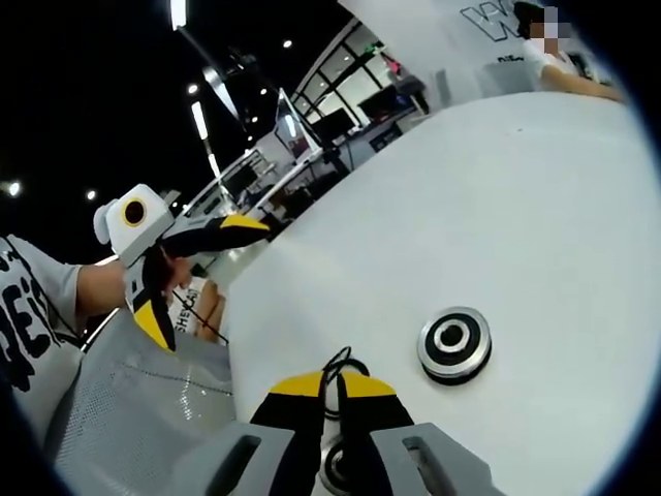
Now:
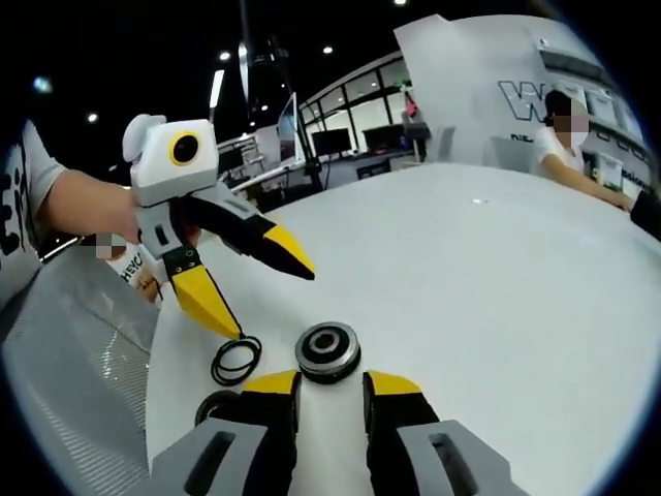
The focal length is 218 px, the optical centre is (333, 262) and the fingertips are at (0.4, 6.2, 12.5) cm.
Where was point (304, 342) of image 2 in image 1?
[426, 340]
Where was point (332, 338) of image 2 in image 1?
[460, 330]
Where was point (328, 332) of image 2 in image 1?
[455, 322]
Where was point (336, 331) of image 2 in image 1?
[463, 320]
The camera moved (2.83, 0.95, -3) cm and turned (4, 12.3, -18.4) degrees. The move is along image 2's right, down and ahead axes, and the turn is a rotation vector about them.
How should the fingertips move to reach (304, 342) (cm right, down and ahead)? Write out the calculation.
Same point in image 1: (426, 340)
Lens distortion: too large to triangulate
Depth by eye ≈ 14.0 cm
Right of the camera ≈ -2.0 cm
Down from the camera ≈ 5.4 cm
Offset = (right, down, depth) - fingertips = (-2.0, 5.4, 14.0) - (0.4, 6.2, 12.5) = (-2.4, -0.8, 1.5) cm
Would closing now pinch that exact spot? maybe
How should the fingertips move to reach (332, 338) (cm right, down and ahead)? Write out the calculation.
Same point in image 1: (460, 330)
Lens distortion: too large to triangulate
Depth by eye ≈ 13.7 cm
Right of the camera = (x - centre x) · depth / focal length = (332 - 333) · 13.7 / 218 = -0.1 cm
Down from the camera = (y - centre y) · depth / focal length = (338 - 262) · 13.7 / 218 = 4.8 cm
Offset = (right, down, depth) - fingertips = (-0.1, 4.8, 13.7) - (0.4, 6.2, 12.5) = (-0.5, -1.4, 1.2) cm
Would closing now pinch that exact spot? maybe
